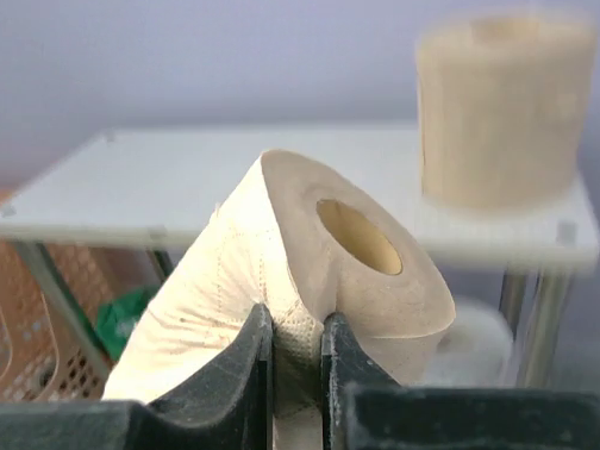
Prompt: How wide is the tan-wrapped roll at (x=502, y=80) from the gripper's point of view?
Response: about 10.4 cm

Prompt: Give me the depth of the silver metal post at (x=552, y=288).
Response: about 34.1 cm

